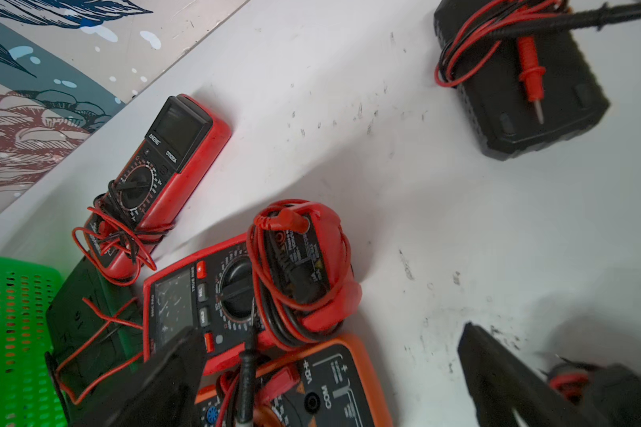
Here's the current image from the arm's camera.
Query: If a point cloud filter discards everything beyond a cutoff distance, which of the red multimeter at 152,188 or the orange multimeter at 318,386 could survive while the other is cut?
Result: the orange multimeter
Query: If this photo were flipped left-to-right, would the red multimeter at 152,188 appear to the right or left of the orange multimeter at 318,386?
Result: right
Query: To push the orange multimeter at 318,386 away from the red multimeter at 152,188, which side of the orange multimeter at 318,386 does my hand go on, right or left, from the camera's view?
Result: left
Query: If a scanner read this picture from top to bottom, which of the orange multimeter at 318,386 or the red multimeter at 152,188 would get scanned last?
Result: the orange multimeter
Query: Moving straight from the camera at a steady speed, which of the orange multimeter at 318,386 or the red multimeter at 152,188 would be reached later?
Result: the red multimeter
